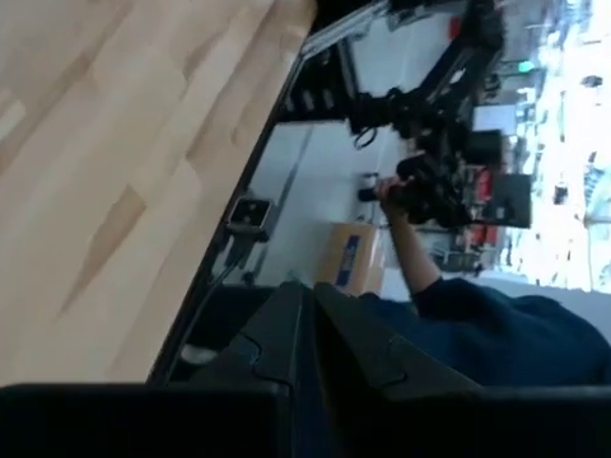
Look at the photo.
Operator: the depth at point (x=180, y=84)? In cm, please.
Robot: 39 cm.
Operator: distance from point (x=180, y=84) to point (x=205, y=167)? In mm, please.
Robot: 88 mm.
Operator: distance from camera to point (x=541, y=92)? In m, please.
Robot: 4.23 m.
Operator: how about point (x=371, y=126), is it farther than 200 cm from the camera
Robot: No.
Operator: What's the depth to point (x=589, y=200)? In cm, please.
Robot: 392 cm.
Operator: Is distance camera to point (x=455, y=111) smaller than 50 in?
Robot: Yes.
